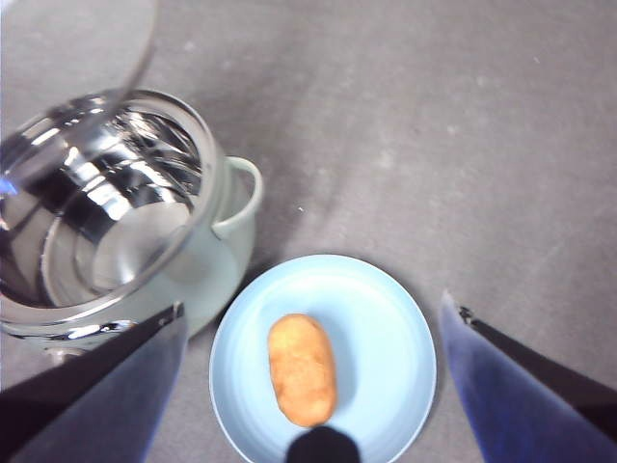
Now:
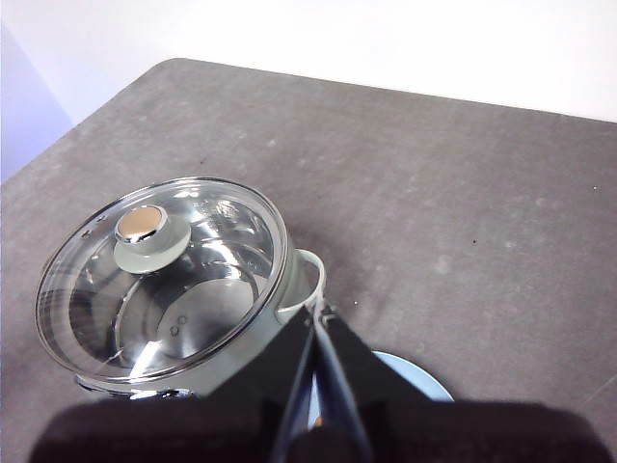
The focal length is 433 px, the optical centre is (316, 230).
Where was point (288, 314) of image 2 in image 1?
[227, 228]
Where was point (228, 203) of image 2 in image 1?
[142, 116]
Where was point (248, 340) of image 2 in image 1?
[184, 260]
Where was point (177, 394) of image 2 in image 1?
[117, 326]
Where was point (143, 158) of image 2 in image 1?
[44, 81]
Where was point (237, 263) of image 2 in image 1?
[167, 184]
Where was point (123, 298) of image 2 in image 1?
[46, 238]
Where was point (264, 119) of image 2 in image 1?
[178, 19]
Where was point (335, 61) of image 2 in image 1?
out of view
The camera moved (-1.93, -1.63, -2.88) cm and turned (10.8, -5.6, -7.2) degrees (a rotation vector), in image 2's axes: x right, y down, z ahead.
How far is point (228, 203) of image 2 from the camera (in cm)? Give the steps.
Match in image 1: (142, 116)
Lens distortion: small
Corrected for the turn = (142, 116) rotated by (-10.8, 5.6, 7.2) degrees = (204, 185)
Shift in x = 204 - 228 = -24 px
Pixels from centre = 204 - 316 = -112 px
Depth = (focal length × move right - pixels from centre × move ahead) / shift = (433 × (-1.93) - (-112) × (-2.88)) / (-24) = (-835.69 - 322.56) / (-24) = -1158.25 / (-24) = 48.3 cm
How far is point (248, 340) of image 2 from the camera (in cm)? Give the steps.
Match in image 1: (184, 260)
Lens distortion: small
Corrected for the turn = (184, 260) rotated by (-10.8, 5.6, 7.2) degrees = (218, 328)
Shift in x = 218 - 248 = -30 px
Pixels from centre = 218 - 316 = -98 px
Depth = (focal length × move right - pixels from centre × move ahead) / shift = (433 × (-1.93) - (-98) × (-2.88)) / (-30) = (-835.69 - 282.24) / (-30) = -1117.93 / (-30) = 37.3 cm
